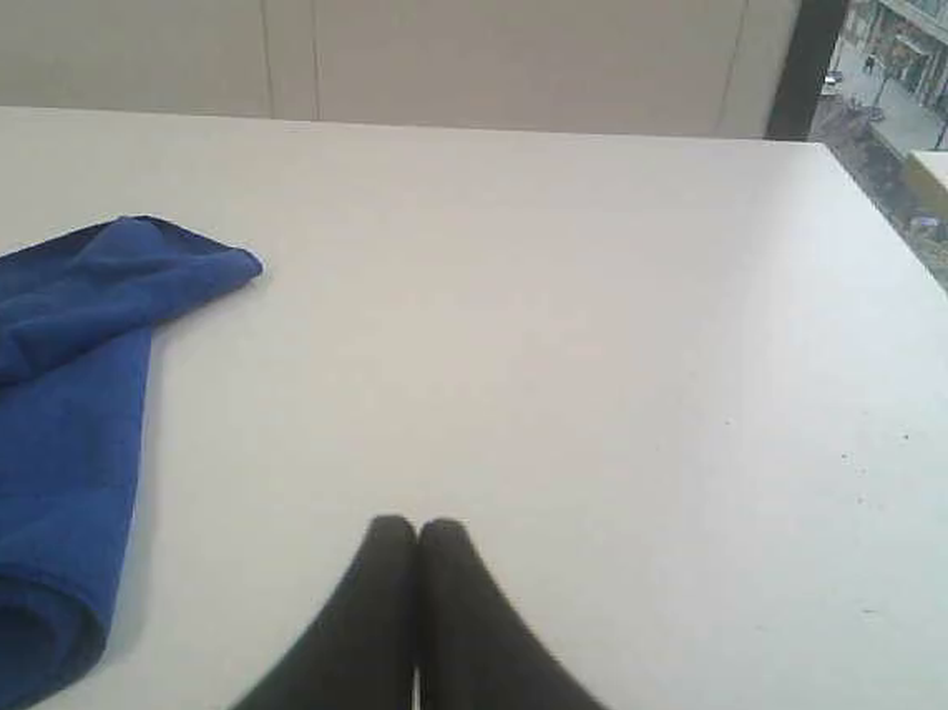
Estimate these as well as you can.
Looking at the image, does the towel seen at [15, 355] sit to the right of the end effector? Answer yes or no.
no
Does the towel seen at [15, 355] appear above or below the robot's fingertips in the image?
above
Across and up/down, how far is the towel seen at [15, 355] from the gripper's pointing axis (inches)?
7.3 inches to the left, 2.3 inches down
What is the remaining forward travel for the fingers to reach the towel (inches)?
10.5 inches
